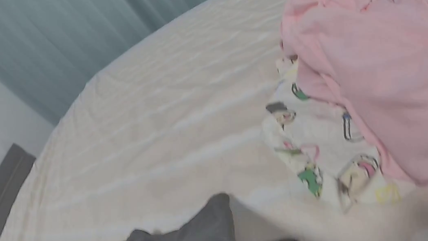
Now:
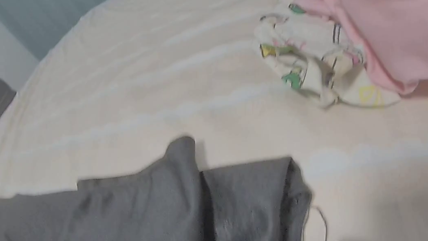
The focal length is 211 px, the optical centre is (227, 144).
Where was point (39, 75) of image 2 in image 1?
[53, 147]
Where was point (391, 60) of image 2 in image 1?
[405, 162]
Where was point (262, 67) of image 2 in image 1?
[276, 162]
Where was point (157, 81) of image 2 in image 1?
[174, 177]
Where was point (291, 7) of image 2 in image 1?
[294, 90]
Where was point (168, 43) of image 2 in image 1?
[178, 129]
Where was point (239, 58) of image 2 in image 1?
[251, 151]
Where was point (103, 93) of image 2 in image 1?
[121, 183]
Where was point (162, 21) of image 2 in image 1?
[166, 99]
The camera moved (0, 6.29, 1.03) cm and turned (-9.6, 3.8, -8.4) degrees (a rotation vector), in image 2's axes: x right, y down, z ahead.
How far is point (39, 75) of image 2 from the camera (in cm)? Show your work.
Match in image 1: (53, 147)
Lens distortion: too large to triangulate
Depth ~ 66.7 cm
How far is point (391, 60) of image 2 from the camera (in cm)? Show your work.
Match in image 1: (405, 162)
Lens distortion: too large to triangulate
Depth ~ 11.2 cm
